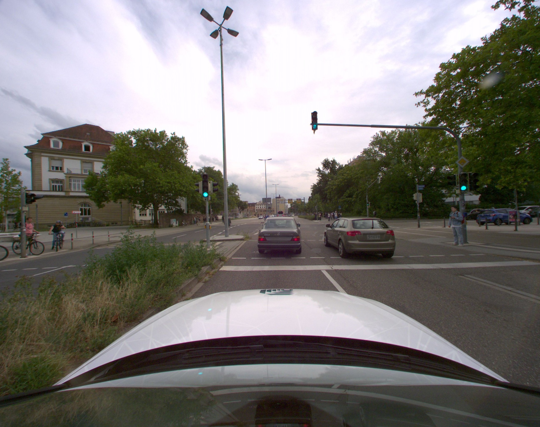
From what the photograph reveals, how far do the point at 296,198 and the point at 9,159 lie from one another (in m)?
66.9

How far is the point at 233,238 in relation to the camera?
40.3 feet

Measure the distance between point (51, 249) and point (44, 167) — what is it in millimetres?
41726

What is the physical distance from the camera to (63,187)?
39647mm

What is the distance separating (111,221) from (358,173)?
52.1 meters

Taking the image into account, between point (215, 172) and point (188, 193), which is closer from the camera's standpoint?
point (188, 193)

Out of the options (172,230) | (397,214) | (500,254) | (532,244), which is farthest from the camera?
(397,214)

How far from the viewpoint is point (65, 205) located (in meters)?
37.3

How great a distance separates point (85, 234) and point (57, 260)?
53.5 ft

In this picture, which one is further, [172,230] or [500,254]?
[172,230]

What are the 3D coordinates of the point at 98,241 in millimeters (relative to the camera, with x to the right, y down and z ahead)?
(-13562, 2208, 15586)

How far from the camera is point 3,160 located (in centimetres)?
2557

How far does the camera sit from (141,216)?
5674cm

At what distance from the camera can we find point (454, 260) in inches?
251

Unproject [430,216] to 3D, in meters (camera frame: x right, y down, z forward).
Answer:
(25.13, 0.72, 32.32)

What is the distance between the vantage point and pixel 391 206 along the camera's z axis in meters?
34.8

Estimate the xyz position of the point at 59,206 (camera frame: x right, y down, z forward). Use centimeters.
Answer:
(-3893, -105, 3678)

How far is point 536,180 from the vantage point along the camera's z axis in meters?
12.4

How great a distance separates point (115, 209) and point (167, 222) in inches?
714

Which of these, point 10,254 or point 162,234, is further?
point 162,234

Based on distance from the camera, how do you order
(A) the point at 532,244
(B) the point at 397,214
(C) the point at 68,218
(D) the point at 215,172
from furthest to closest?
(D) the point at 215,172
(C) the point at 68,218
(B) the point at 397,214
(A) the point at 532,244

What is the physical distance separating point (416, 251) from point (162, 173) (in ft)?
128

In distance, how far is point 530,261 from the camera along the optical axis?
19.3 feet
